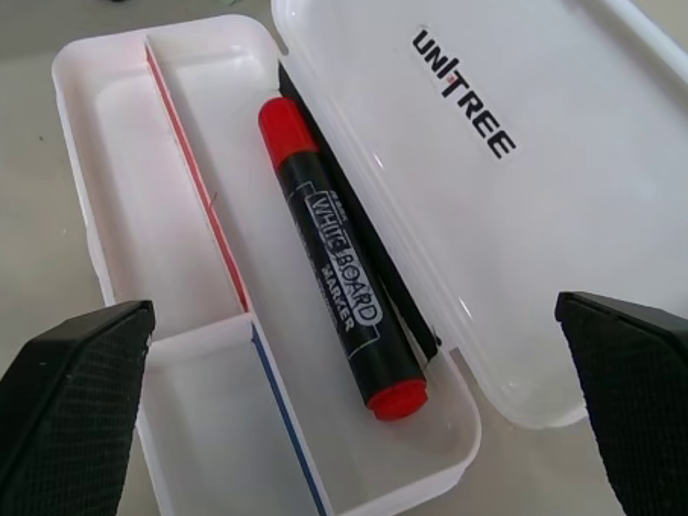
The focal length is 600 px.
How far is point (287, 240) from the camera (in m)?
0.189
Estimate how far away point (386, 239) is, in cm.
17.3
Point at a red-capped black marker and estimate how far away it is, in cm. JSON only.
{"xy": [391, 381], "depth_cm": 14.9}
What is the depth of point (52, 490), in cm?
6.4
